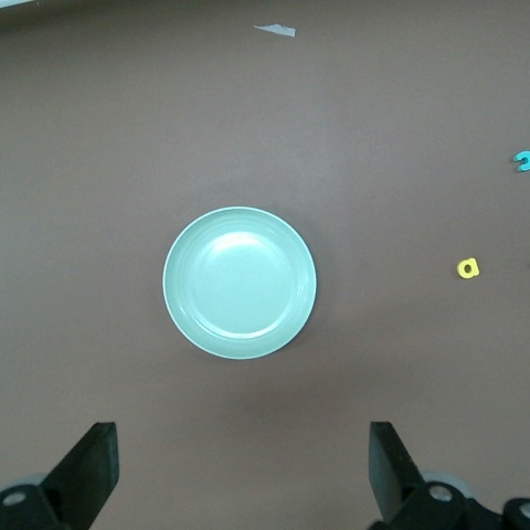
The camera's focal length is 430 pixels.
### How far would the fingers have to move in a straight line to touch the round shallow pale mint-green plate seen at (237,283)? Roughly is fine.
My estimate: 0.41 m.

